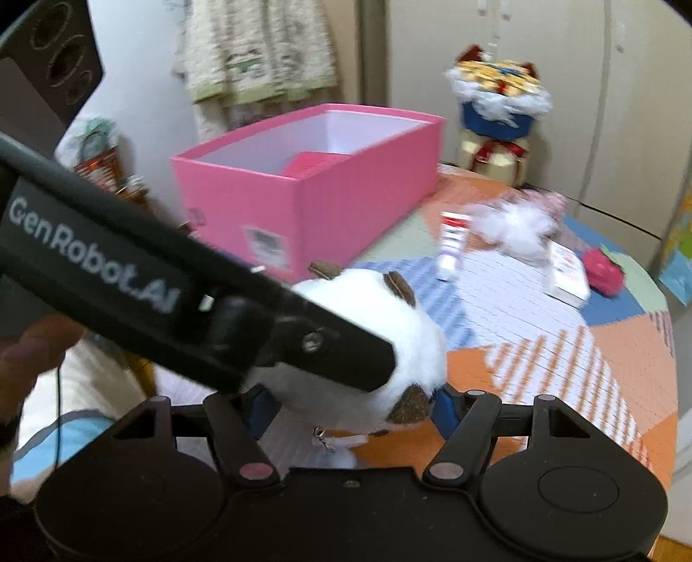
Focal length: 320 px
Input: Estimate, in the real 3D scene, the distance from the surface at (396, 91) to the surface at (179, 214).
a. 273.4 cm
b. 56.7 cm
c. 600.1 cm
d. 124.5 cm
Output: d
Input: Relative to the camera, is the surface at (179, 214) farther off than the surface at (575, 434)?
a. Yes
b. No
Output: a
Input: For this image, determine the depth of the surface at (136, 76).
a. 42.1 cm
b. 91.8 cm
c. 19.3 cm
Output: b
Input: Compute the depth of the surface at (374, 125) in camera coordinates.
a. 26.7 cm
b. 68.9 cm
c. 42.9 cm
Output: c
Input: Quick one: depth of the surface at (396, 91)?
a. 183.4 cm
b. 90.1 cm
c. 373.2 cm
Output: b
